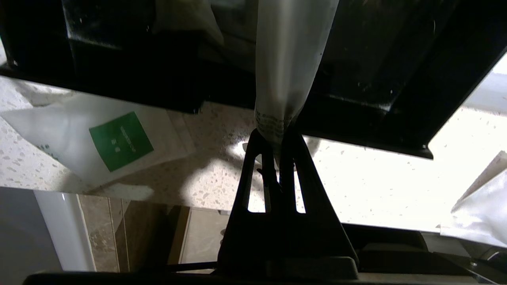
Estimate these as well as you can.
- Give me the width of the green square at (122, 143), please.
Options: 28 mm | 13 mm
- 28 mm
